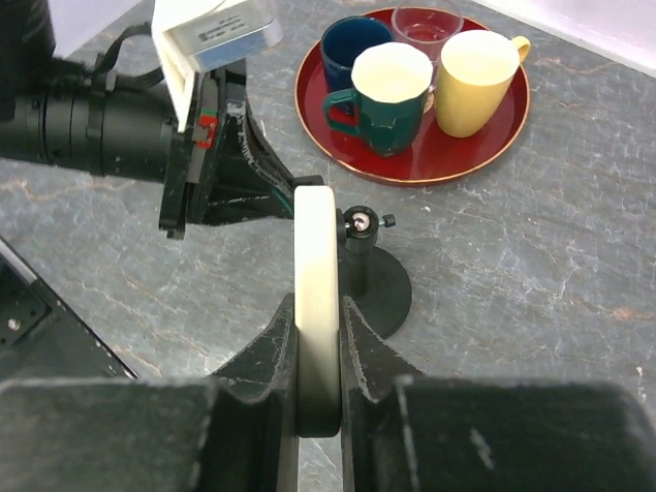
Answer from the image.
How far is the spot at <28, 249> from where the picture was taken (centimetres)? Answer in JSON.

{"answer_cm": 49.4}

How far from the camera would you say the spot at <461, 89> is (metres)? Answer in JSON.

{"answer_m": 0.430}

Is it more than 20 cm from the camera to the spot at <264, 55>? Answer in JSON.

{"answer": true}

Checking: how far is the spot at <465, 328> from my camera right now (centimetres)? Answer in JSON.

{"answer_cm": 42.1}

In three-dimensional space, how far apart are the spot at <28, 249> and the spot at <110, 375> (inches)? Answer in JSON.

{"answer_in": 8.1}

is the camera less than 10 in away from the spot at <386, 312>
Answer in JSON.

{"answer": false}

